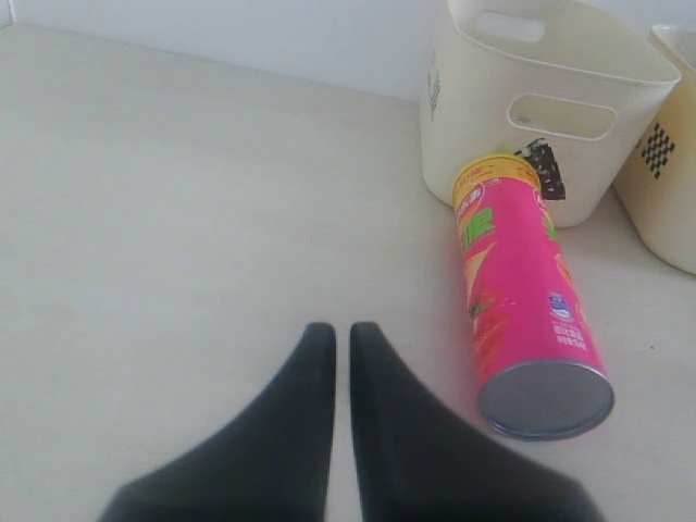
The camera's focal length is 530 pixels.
I'd like to know the distance between the pink chip tube at x=522, y=295 and pixel x=575, y=246. A rough figure will do. Answer in a sentence.
The distance separating the pink chip tube at x=522, y=295 and pixel x=575, y=246 is roughly 8 in.

Judging by depth only, is pixel x=563, y=116 nearer to the viewer than the pink chip tube at x=522, y=295?
No

What distance is pixel x=88, y=47 from the camera at? A rough figure will do. Answer in a sentence.
The camera sees pixel x=88, y=47 at a depth of 25 in.

Which of pixel x=169, y=371 and pixel x=575, y=246 is the camera farther from? Answer in a sentence.
Out of pixel x=169, y=371 and pixel x=575, y=246, the one further from the camera is pixel x=575, y=246.

ok so pixel x=455, y=101 and pixel x=317, y=430, which one is further away from the camera in this shot
Answer in a sentence.
Ranking pixel x=455, y=101 and pixel x=317, y=430 by depth, the farther comes out as pixel x=455, y=101.

Work out how far pixel x=290, y=236 is from the camera's viewpoint. A rough figure will do. Answer in a sentence.
The range from the camera to pixel x=290, y=236 is 16 in.

How far do you reckon pixel x=290, y=236 is from pixel x=317, y=430? A rough figure will do. Answer in a sentence.
Measured point to point, pixel x=290, y=236 and pixel x=317, y=430 are 14 in apart.

